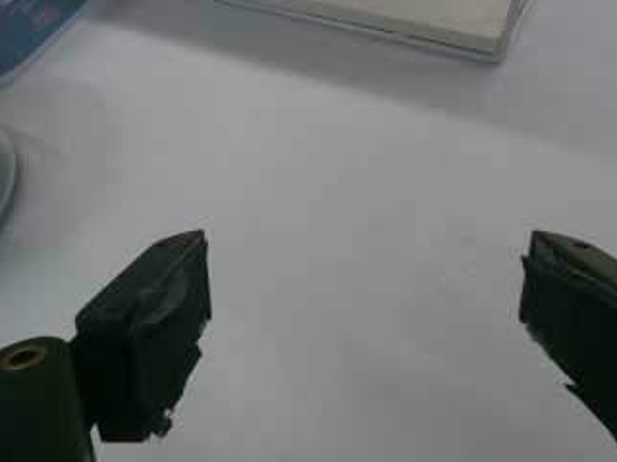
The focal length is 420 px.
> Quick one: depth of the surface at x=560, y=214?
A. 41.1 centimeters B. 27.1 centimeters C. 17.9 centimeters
C
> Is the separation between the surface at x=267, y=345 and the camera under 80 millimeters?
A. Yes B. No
B
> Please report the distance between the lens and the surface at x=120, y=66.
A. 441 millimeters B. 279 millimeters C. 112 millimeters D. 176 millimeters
B
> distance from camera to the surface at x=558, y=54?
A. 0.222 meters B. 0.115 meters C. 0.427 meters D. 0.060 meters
A
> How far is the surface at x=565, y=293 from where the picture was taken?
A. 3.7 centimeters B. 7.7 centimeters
B
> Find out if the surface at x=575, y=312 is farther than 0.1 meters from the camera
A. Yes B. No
B
